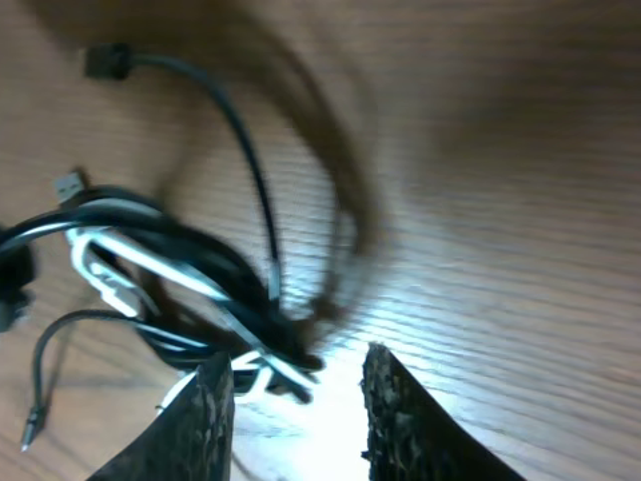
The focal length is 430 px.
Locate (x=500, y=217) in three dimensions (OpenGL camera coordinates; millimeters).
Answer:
(62, 8, -155)

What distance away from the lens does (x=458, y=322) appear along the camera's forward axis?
16.5 cm

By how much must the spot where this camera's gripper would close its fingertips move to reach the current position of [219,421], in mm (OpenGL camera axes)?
(-14, -4, 5)

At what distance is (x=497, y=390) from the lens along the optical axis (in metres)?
0.17

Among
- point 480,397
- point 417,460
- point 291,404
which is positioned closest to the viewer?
point 417,460

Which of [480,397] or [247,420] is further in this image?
[247,420]

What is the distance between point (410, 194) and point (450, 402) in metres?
0.08

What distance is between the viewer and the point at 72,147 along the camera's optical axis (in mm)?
203

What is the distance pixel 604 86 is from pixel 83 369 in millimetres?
262

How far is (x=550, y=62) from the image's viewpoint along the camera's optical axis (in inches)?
5.65

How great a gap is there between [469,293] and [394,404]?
97 millimetres

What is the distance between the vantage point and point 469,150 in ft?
0.51

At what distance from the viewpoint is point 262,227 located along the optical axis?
7.13 inches

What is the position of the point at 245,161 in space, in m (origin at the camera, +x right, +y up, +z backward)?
(-0.032, 0.033, -0.178)

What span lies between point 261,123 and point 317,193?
0.04 m

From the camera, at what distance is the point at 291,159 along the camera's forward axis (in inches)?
6.81

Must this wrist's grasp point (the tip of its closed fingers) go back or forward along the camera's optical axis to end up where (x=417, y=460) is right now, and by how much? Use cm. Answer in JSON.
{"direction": "back", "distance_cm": 3.3}

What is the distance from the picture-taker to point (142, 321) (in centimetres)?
20.0

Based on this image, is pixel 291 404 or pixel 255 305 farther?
pixel 291 404

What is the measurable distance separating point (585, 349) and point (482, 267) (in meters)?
0.04

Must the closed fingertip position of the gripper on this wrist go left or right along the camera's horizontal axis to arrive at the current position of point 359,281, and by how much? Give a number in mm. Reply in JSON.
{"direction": "right", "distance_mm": 23}

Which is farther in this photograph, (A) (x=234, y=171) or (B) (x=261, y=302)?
(A) (x=234, y=171)

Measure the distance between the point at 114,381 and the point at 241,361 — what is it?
8.6cm

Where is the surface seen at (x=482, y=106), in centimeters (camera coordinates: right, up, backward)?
(5.5, 4.6, -15.1)

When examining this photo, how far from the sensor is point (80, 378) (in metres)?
0.23

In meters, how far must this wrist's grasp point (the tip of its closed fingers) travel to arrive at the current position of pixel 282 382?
0.10

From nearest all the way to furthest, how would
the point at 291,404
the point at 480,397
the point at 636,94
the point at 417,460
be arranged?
the point at 417,460 < the point at 636,94 < the point at 480,397 < the point at 291,404
